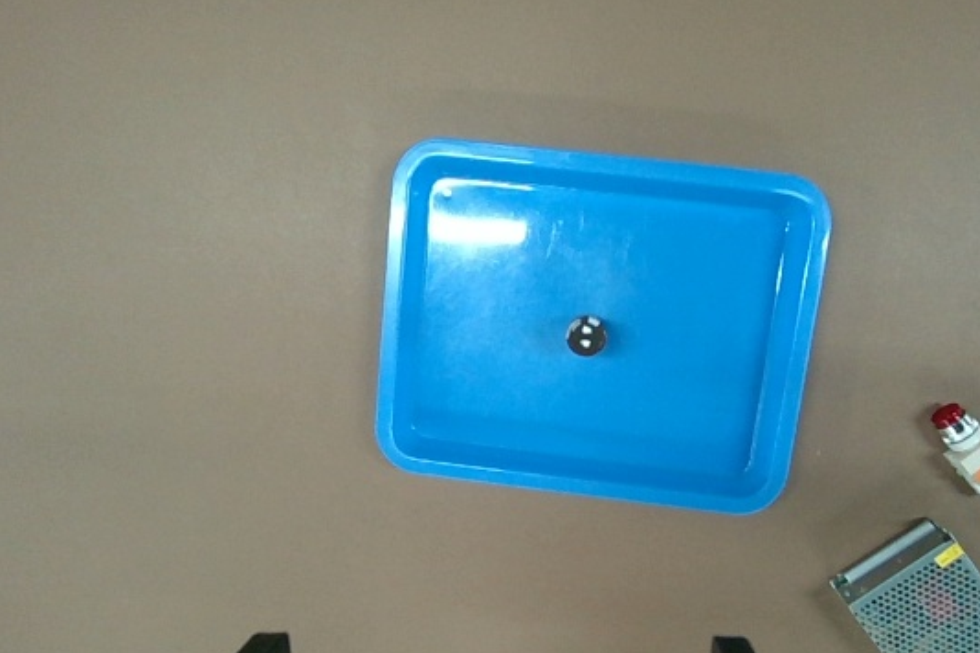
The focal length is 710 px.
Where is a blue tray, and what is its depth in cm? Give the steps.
Pixel: (696, 261)
Opposite edges: (385, 301), (808, 348)
Apparent span = sqrt((808 - 385)**2 + (348 - 301)**2) = 426 px
Actual span ~ 33.3 cm
Distance from the camera = focal length * actual span / apparent span = 710 * 33.3 / 426 = 55.5 cm
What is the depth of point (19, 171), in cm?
59.1
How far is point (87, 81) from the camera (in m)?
0.575
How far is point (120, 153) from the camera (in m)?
0.583
